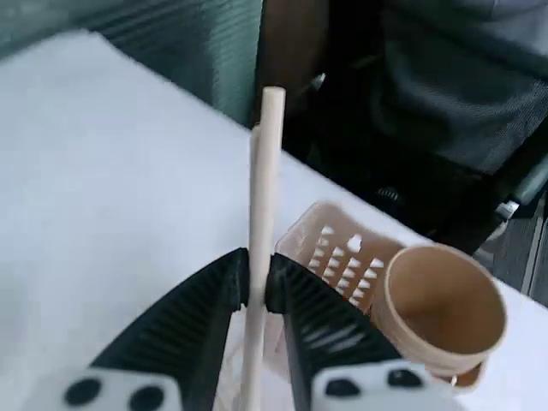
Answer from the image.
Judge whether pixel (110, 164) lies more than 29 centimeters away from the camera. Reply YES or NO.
YES
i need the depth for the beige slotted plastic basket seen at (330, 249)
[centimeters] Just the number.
32.1
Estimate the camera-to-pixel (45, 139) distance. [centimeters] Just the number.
56.8
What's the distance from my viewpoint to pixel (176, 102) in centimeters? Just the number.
66.3
